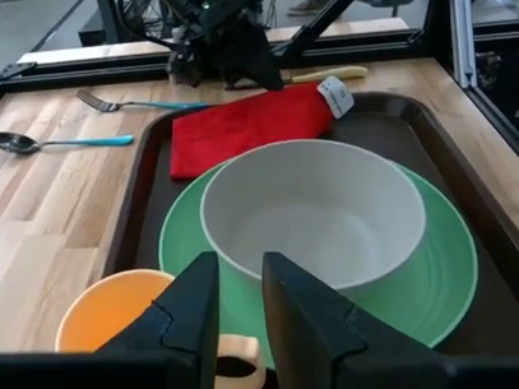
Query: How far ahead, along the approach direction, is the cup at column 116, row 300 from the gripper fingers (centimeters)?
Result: around 13.2 cm
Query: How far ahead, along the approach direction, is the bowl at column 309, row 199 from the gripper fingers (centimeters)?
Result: around 27.7 cm
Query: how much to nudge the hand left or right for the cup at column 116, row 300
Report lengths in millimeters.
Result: 69 mm to the left
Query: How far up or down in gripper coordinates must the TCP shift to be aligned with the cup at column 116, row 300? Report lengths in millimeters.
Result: 94 mm down
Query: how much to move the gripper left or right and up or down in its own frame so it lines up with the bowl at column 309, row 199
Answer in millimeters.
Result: 86 mm to the right and 77 mm down
